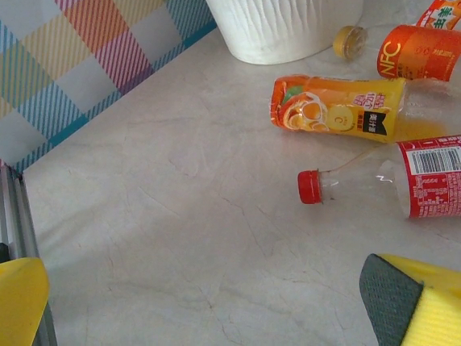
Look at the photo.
Input: Keeping the orange bottle at column 421, row 52 where it is, which way must the yellow-orange bottle at column 338, row 110 be moved to reach it, right or left? Answer in JSON.
Output: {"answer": "right"}
Input: For moving the orange bottle at column 421, row 52 to the yellow-orange bottle at column 338, row 110, state the direction in the image: up or down. Answer in JSON.
Output: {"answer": "down"}
